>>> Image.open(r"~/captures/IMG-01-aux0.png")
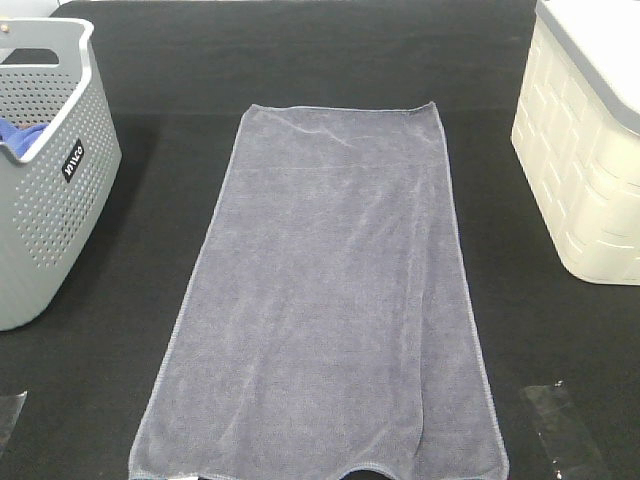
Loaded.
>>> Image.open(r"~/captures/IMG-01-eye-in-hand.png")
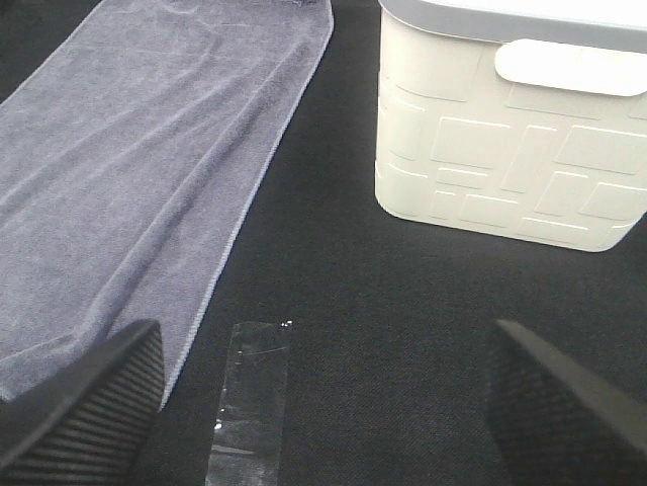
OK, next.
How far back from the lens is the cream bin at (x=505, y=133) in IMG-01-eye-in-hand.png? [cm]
Maybe 34.9 centimetres.
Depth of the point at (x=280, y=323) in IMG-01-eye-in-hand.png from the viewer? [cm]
Looks like 38.4 centimetres.
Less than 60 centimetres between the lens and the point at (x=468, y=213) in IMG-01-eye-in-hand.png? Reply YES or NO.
YES
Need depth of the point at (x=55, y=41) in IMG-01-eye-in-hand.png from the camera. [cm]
Somewhere near 61.3 centimetres.
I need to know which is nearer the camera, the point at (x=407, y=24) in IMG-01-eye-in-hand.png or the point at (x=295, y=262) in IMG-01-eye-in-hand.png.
The point at (x=407, y=24) in IMG-01-eye-in-hand.png is nearer.
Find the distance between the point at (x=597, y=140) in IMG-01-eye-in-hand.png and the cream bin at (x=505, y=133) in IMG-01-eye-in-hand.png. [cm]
They're about 5.7 centimetres apart.
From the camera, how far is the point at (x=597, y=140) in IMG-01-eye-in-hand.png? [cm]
Roughly 33.6 centimetres from the viewpoint.
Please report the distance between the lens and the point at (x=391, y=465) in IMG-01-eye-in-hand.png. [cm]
Roughly 32.2 centimetres from the viewpoint.
